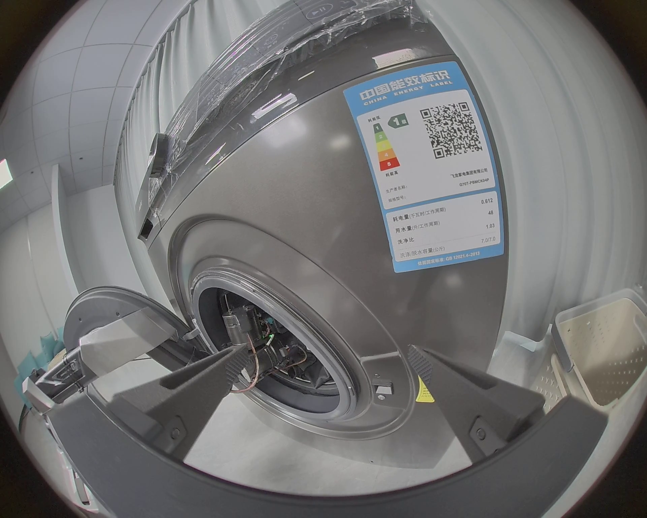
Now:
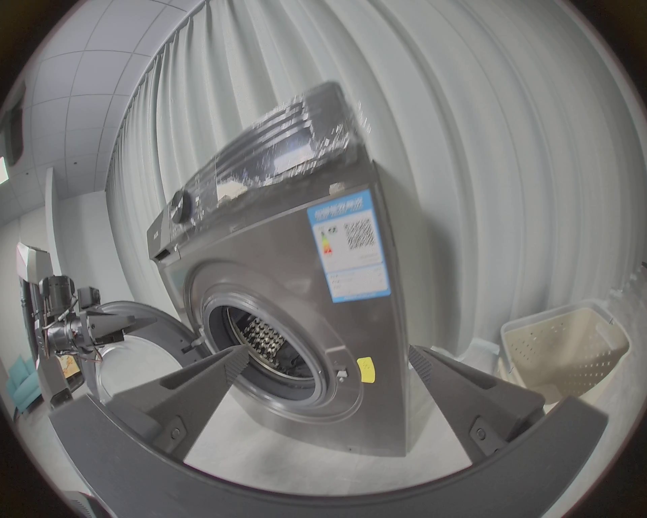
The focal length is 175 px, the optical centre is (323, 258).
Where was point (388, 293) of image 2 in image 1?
[501, 252]
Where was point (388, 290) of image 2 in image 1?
[501, 245]
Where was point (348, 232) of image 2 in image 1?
[430, 124]
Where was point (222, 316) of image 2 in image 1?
[218, 304]
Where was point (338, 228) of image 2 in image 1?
[410, 117]
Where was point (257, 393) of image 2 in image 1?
[262, 398]
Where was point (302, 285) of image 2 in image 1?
[331, 242]
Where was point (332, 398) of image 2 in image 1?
[362, 413]
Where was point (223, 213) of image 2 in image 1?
[203, 138]
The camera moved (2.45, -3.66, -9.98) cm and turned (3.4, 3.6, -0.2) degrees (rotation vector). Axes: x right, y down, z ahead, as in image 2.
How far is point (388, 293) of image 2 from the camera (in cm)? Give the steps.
Same point in image 1: (501, 252)
Lens distortion: too large to triangulate
Depth by eye ≈ 17.9 cm
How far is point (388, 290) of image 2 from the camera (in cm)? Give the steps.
Same point in image 1: (501, 245)
Lens distortion: too large to triangulate
Depth by eye ≈ 17.8 cm
